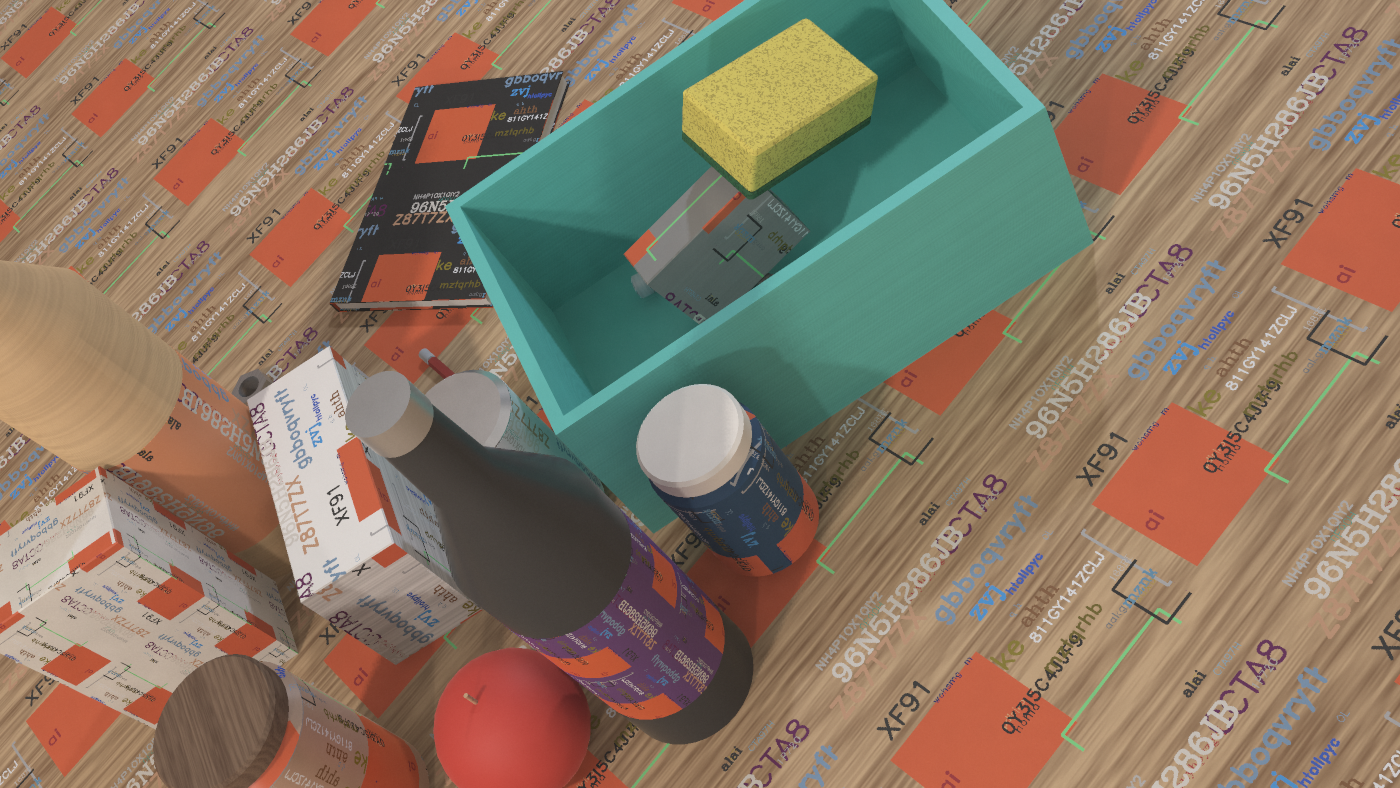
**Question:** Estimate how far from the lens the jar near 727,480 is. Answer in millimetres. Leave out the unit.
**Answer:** 773

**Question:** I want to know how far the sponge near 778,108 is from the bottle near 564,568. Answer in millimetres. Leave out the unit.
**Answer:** 309

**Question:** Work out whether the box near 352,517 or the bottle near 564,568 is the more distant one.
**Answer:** box

